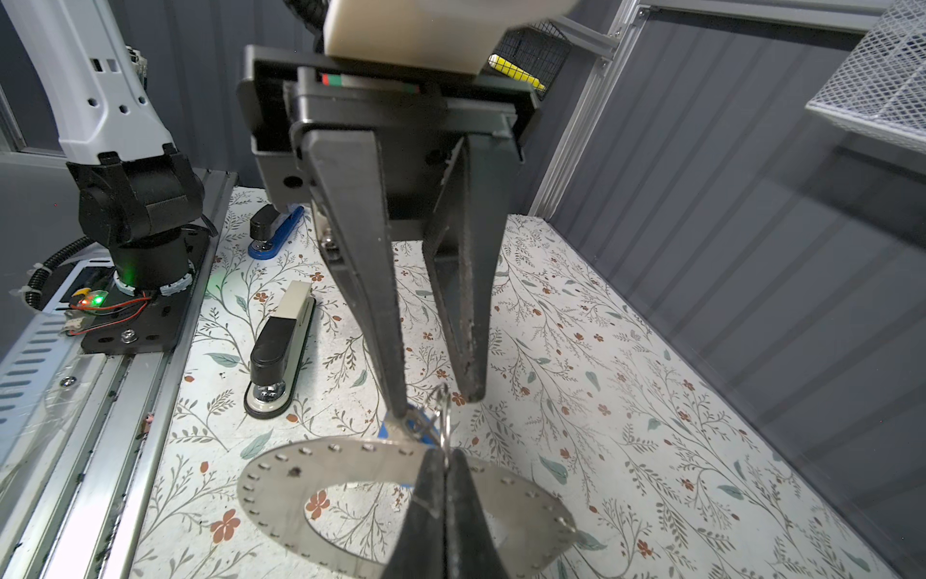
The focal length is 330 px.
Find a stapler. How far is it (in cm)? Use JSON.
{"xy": [275, 354], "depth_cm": 28.9}
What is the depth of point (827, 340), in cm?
43.6
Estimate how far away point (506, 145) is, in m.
0.113
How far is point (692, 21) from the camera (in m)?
0.577
